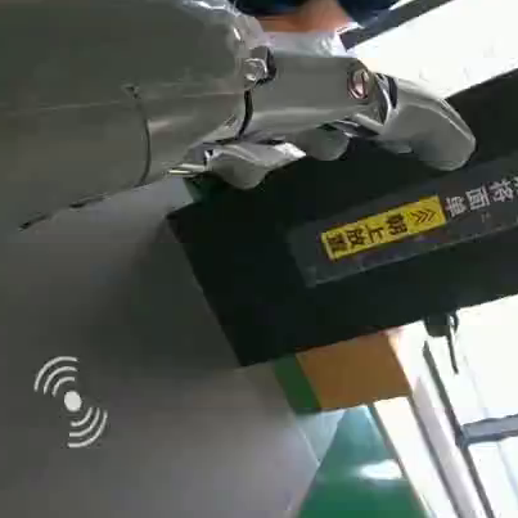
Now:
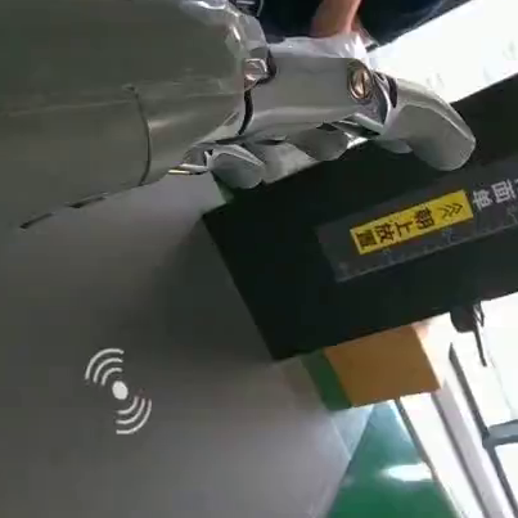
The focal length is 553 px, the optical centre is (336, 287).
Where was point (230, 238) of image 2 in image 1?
[197, 242]
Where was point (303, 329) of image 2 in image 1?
[272, 335]
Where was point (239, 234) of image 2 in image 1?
[206, 238]
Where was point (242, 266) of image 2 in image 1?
[209, 269]
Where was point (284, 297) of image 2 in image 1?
[253, 301]
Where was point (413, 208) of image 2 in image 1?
[385, 214]
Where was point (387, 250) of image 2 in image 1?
[358, 255]
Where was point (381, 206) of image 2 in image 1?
[352, 211]
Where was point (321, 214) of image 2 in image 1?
[292, 216]
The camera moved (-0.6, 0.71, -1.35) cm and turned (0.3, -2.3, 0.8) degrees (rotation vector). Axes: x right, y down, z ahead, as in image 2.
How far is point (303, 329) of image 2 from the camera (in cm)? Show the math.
Same point in image 1: (272, 335)
Lens distortion: small
Corrected for the turn = (272, 335) rotated by (-0.3, 2.3, -0.8) degrees = (295, 338)
Shift in y = 338 − 329 = 9 px, too small to triangulate
Depth by eye ≈ 51.0 cm
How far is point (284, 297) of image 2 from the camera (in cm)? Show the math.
Same point in image 1: (253, 301)
Lens distortion: small
Corrected for the turn = (253, 301) rotated by (-0.3, 2.3, -0.8) degrees = (276, 305)
Shift in x = 276 − 284 = -8 px, too small to triangulate
Depth by eye ≈ 50.3 cm
